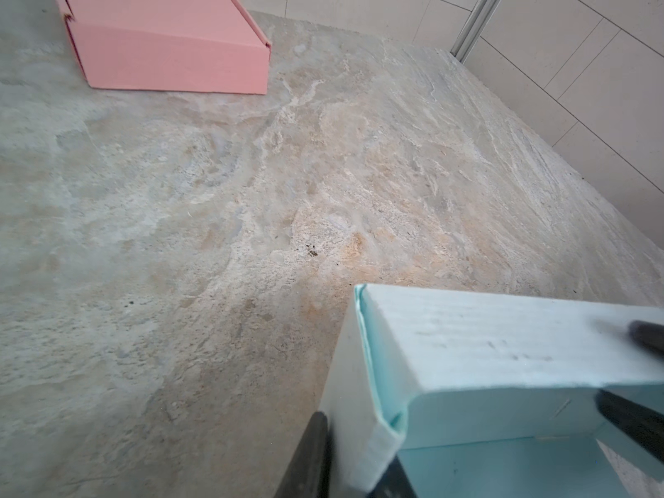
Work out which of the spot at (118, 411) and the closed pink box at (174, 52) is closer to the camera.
spot at (118, 411)
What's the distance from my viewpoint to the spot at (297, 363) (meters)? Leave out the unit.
0.164
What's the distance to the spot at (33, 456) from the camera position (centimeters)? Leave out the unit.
11.3
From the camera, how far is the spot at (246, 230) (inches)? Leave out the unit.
8.1
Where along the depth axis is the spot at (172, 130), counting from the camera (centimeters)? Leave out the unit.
23.9
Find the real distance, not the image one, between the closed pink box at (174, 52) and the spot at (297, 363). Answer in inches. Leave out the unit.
10.1
